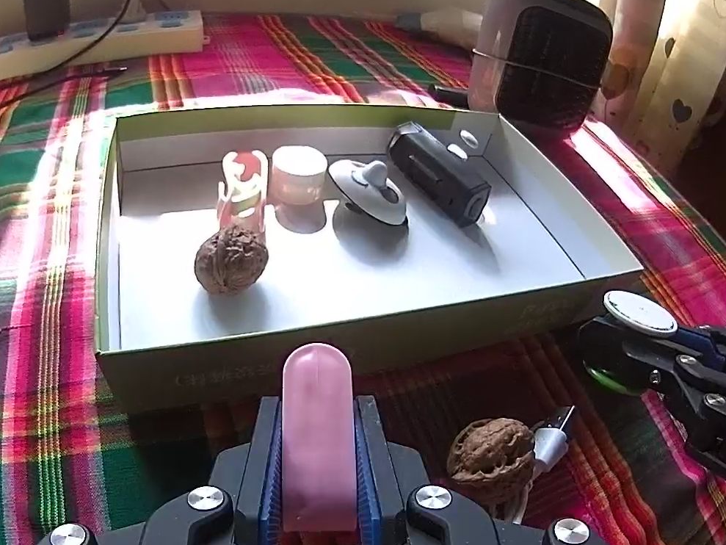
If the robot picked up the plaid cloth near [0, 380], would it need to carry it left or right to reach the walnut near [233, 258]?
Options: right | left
right
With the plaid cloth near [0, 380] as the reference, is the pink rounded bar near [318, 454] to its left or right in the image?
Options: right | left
right
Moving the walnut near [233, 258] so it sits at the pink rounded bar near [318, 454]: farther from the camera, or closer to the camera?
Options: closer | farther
closer
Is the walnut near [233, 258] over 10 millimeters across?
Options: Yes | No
Yes
